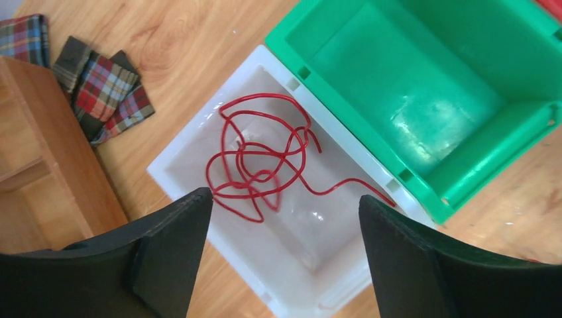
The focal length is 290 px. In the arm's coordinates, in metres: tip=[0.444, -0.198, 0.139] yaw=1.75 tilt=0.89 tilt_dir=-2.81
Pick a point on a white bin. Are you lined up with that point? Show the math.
White bin: pixel (297, 256)
Where the gripper would land if lowered vertically: (309, 183)
Gap right in the picture ~ -0.010 m
Gap up in the picture ~ -0.068 m
Picture right, in the arm's axes = (cos(yaw), sin(yaw)) = (cos(1.75), sin(1.75)) = (-0.178, 0.984)
Picture up, in the arm's axes = (-sin(yaw), cos(yaw)) = (-0.984, -0.178)
Move = gap right * picture right + gap up * picture up = -0.010 * (-0.178, 0.984) + (-0.068) * (-0.984, -0.178) = (0.069, 0.002) m
Target = tip + move = (0.444, -0.198) + (0.069, 0.002) = (0.513, -0.196) m
Length of the move = sqrt(0.069**2 + 0.002**2) = 0.069 m
Lined up (within 0.02 m)? 0.069 >= 0.02, so no
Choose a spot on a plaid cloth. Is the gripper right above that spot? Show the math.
Plaid cloth: pixel (106, 82)
Where the gripper would land if lowered vertically: (309, 183)
Gap right in the picture ~ -0.198 m
Gap up in the picture ~ 0.094 m
Picture right, in the arm's axes = (cos(yaw), sin(yaw)) = (cos(1.75), sin(1.75)) = (-0.178, 0.984)
Picture up, in the arm's axes = (-sin(yaw), cos(yaw)) = (-0.984, -0.178)
Move = gap right * picture right + gap up * picture up = -0.198 * (-0.178, 0.984) + 0.094 * (-0.984, -0.178) = (-0.057, -0.212) m
Target = tip + move = (0.444, -0.198) + (-0.057, -0.212) = (0.387, -0.410) m
Length of the move = sqrt((-0.057)**2 + (-0.212)**2) = 0.220 m
Lined up (within 0.02 m)? 0.220 >= 0.02, so no
